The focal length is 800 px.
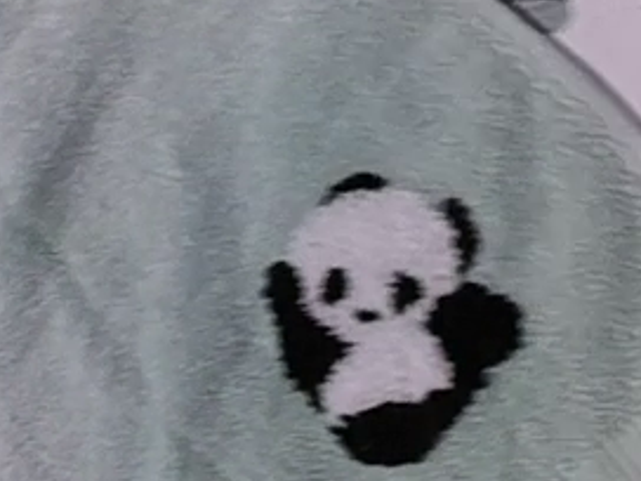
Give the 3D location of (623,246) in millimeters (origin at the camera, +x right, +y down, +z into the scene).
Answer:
(64, 1, 162)

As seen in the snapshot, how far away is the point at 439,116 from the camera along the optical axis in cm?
18.2

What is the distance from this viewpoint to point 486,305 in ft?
0.57

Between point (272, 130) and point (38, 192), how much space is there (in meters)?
0.08

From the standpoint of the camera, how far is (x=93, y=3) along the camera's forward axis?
0.23 m

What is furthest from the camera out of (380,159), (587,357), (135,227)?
(135,227)

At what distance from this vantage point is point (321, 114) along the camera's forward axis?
19.6 cm

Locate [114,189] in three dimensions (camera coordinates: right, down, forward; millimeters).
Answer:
(-58, -14, 223)

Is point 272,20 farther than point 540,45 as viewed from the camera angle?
Yes

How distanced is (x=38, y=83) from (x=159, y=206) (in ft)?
0.21

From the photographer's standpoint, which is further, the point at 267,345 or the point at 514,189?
the point at 267,345

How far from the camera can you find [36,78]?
0.24 meters

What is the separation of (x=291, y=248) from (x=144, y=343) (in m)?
0.05

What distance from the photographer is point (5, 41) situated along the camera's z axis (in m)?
0.25

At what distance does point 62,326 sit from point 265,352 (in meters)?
0.07

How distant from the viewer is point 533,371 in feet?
0.55

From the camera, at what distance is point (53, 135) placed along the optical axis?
0.771 ft

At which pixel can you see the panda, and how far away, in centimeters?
(387, 314), 18.4 centimeters
